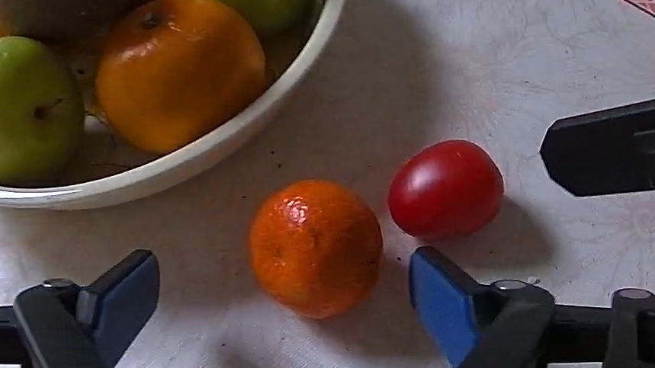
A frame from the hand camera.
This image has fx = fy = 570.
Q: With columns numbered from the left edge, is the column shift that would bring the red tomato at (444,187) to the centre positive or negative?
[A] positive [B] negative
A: [B]
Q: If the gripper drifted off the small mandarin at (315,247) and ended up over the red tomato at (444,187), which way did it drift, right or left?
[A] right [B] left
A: [A]
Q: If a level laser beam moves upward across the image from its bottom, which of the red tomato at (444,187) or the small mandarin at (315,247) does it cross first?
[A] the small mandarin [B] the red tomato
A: [A]
